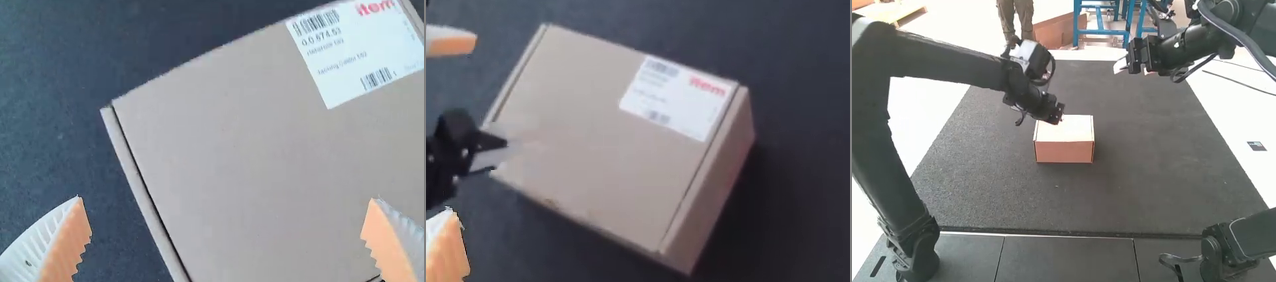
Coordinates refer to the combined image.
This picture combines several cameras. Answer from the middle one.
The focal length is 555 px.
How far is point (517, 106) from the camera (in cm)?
40.6
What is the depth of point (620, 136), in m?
0.376
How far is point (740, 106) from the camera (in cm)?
37.0
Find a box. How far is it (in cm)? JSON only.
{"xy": [625, 145], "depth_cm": 37.3}
